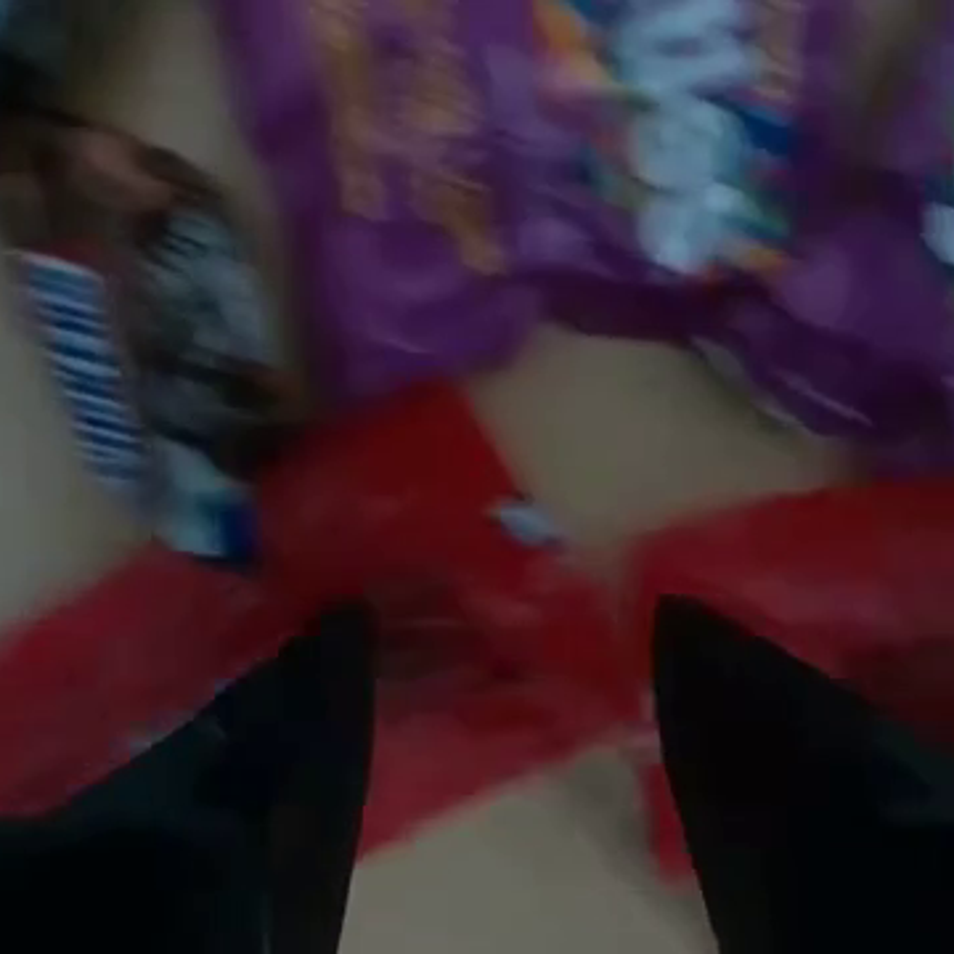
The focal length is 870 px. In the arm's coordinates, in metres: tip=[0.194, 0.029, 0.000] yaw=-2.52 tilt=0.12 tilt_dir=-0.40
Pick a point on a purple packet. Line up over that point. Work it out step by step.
Purple packet: pixel (531, 155)
Going straight down, the gripper lands at: (496, 620)
Offset right in the picture: about 0.002 m
Offset up in the picture: about 0.056 m
Picture right, in the arm's axes = (cos(yaw), sin(yaw)) = (cos(-2.52), sin(-2.52)) = (-0.813, -0.582)
Picture up, in the arm's axes = (-sin(yaw), cos(yaw)) = (0.582, -0.813)
Move = offset right * picture right + offset up * picture up = 0.002 * (-0.813, -0.582) + 0.056 * (0.582, -0.813) = (0.031, -0.047) m
New position = tip + move = (0.194, 0.029) + (0.031, -0.047) = (0.225, -0.018) m
Length of the move = sqrt(0.031^2 + (-0.047)^2) = 0.056 m
Lined up before the move (within 0.02 m)? 0.056 >= 0.02, so no
